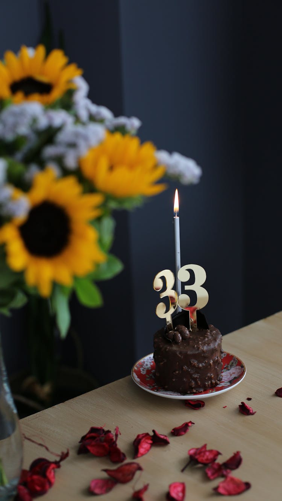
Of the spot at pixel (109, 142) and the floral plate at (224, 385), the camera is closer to the spot at pixel (109, 142).
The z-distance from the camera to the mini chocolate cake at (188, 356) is 41 inches.
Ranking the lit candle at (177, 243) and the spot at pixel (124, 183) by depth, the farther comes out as the lit candle at (177, 243).
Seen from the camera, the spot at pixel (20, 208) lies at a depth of 29 inches.
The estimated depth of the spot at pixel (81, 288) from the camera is 32 inches.
